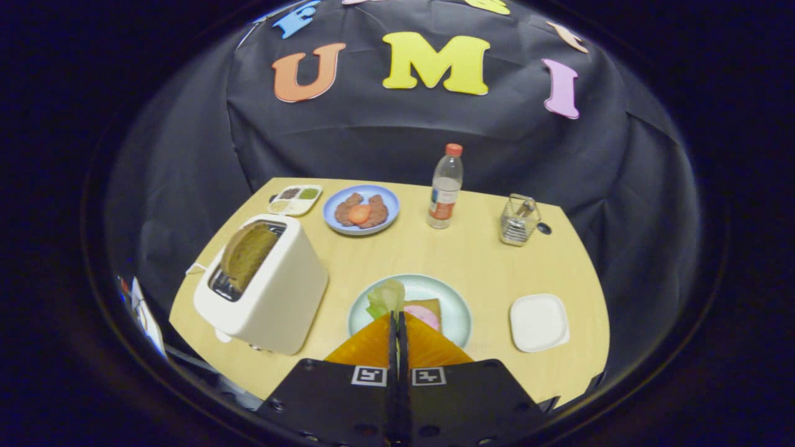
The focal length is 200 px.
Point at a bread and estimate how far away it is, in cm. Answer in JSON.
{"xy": [252, 243], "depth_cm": 18.9}
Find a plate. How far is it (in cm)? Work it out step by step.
Location: (368, 190)
Edge pixels: (323, 216), (399, 203)
Size in the image = √((399 - 323)² + (216 - 203)²) = 77 px
Actual size ≈ 20.5 cm
Depth = focal length · actual size / size in the image = 200 · 20.5 / 77 = 53.2 cm
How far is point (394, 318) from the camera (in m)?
0.129
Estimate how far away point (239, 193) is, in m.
0.731
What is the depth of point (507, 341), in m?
0.274
